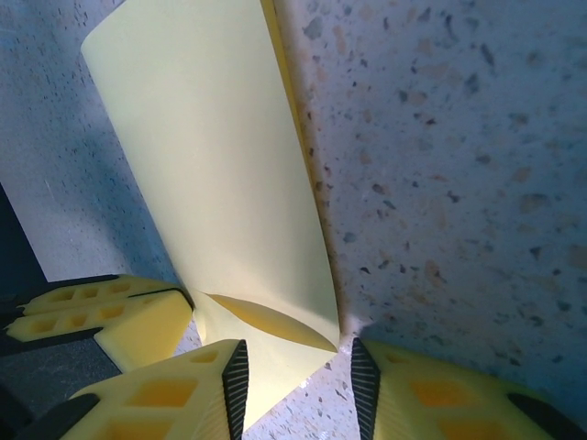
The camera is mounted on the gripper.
1. in the cam frame, jaws up or down toward the paper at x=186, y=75
up
2. How far is the paper beyond where the jaws currently end, along the gripper axis? [cm] Just the number.
3.7
3. Horizontal alignment with the paper requires moving which way, left or right?
left
